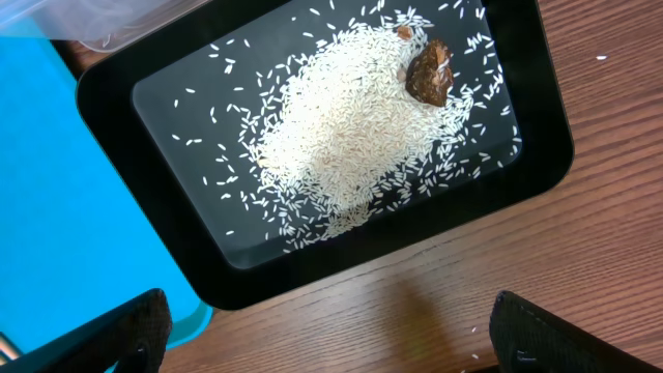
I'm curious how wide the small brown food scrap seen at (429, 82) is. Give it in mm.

28

